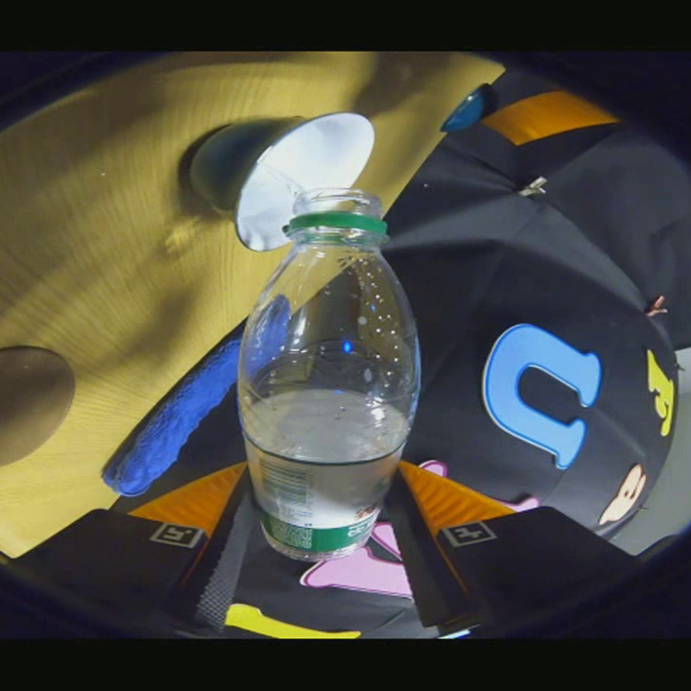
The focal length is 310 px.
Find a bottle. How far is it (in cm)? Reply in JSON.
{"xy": [329, 358], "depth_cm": 9.2}
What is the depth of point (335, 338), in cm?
9.2
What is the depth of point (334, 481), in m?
0.10
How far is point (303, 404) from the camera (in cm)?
9.4
